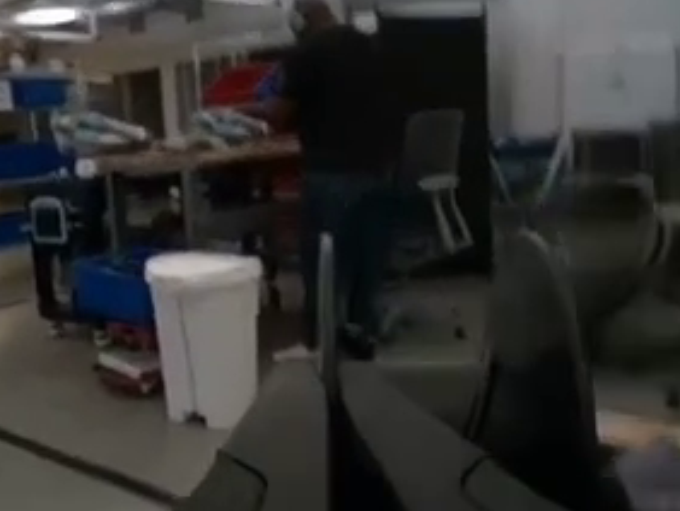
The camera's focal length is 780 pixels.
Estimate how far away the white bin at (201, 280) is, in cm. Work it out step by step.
Physical span ≈ 34.9 cm
Edge pixels: (160, 341), (256, 341)
Apparent span = 256 - 160 = 96 px
Depth = focal length × physical span / apparent span = 780 × 34.9 / 96 = 283.6 cm
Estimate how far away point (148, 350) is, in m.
3.277
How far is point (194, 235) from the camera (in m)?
3.596
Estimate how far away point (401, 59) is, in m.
3.659
